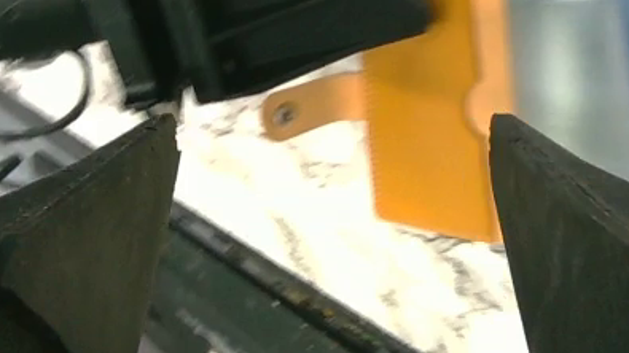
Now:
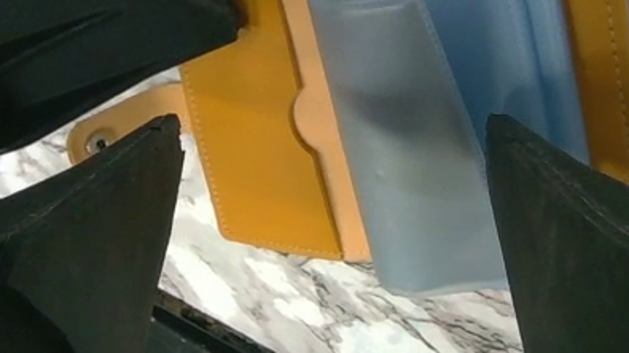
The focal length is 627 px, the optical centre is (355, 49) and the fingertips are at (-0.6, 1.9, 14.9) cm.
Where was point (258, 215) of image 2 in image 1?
[413, 199]
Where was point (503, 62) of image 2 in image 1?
out of view
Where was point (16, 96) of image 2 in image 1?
[251, 54]
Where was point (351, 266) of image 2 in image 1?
[496, 253]
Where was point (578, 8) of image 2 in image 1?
out of view
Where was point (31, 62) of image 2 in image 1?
[265, 28]
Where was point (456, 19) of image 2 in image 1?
out of view
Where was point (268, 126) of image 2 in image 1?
[439, 114]
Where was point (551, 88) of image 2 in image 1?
out of view
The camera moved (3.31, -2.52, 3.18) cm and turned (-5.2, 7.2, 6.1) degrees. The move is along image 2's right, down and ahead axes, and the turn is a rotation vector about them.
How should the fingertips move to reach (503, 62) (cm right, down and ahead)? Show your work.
Match in image 1: out of view, so can't triangulate
Estimated depth ~ 14.4 cm
Right of the camera = (x - centre x) * depth / focal length = (503 - 355) * 14.4 / 627 = 3.4 cm
Down from the camera = (y - centre y) * depth / focal length = (62 - 49) * 14.4 / 627 = 0.3 cm
Offset = (right, down, depth) - fingertips = (3.4, 0.3, 14.4) - (-0.6, 1.9, 14.9) = (4.0, -1.6, -0.5) cm
Between the fingers? maybe
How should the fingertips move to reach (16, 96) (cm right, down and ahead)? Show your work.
Match in image 1: (251, 54)
Lens distortion: small
With the camera's turn undone = (251, 54) rotated by (5.2, -7.2, -6.1) degrees = (166, 12)
Parallax in x = 166 - 16 = 150 px
Pixels from centre = 166 - 355 = -189 px
Depth = (focal length * move right - pixels from centre * move ahead) / parallax = (627 * 3.31 - (-189) * 3.18) / 150 = (2075.37 - (-601.02)) / 150 = 2676.39 / 150 = 17.8 cm
Right of the camera = (x - centre x) * depth / focal length = (16 - 355) * 17.8 / 627 = -9.6 cm
Down from the camera = (y - centre y) * depth / focal length = (96 - 49) * 17.8 / 627 = 1.3 cm
Offset = (right, down, depth) - fingertips = (-9.6, 1.3, 17.8) - (-0.6, 1.9, 14.9) = (-9.0, -0.6, 2.9) cm
Between the fingers? no
